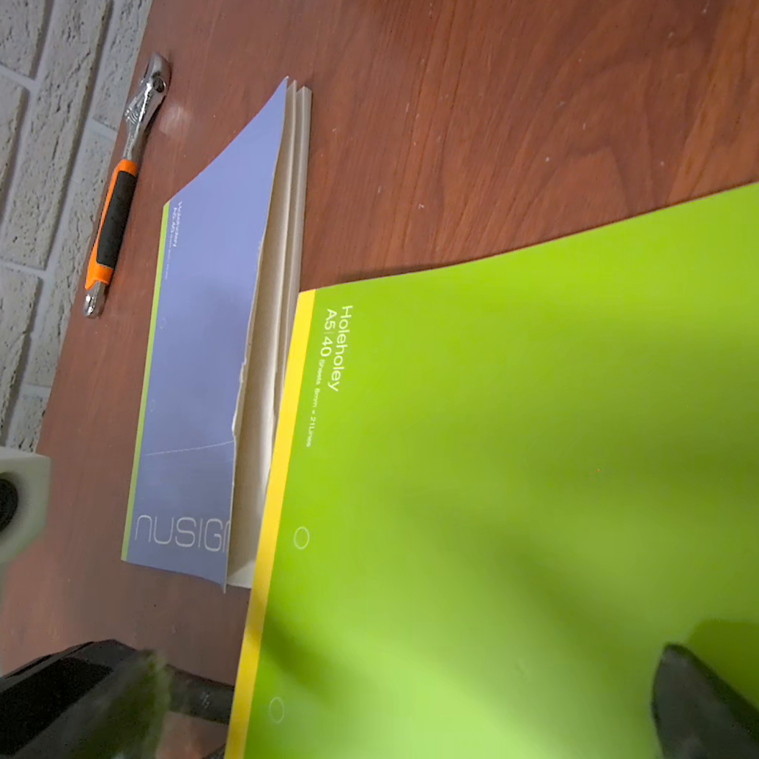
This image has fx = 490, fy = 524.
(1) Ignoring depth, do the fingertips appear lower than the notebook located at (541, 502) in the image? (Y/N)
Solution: Y
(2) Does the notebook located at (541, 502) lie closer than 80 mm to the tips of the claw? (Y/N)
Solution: Y
